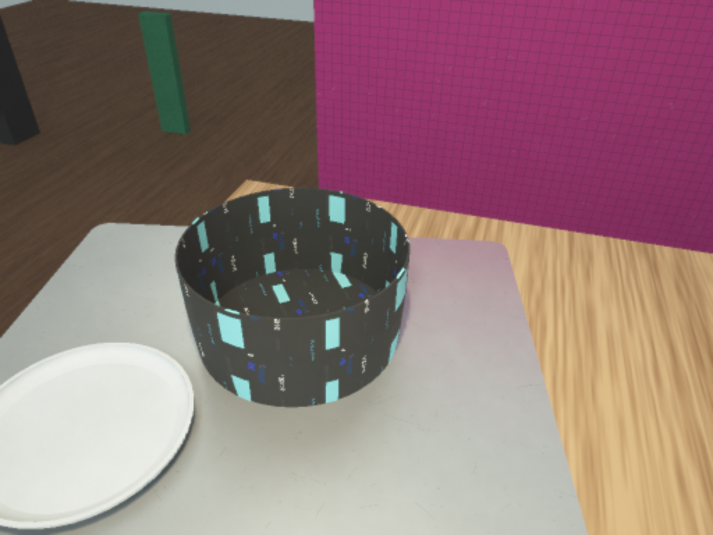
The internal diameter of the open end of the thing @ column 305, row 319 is 6.5 inches.
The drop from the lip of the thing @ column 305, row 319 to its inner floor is 3.2 inches.
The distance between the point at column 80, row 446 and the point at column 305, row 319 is 6.7 inches.
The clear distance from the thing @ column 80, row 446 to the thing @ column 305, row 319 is 0.6 inches.
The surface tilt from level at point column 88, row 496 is 0°.
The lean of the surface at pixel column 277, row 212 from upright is 1°.
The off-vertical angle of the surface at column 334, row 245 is 3°.
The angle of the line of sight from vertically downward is 54°.
